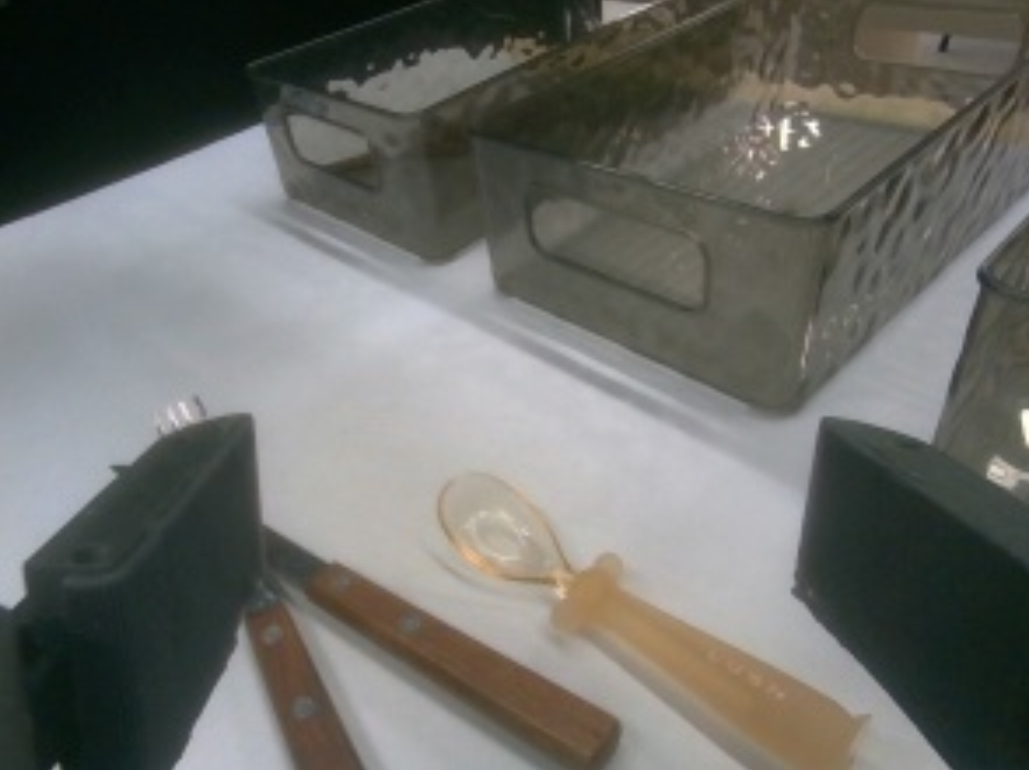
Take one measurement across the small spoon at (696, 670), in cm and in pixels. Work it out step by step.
Real size: about 13.6 cm
Edge pixels: (439, 502), (846, 769)
Apparent size = sqrt((846 - 439)^2 + (769 - 502)^2) = 487 px
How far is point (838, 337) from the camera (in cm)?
26.2
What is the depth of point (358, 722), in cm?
20.2
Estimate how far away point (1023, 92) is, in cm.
28.7
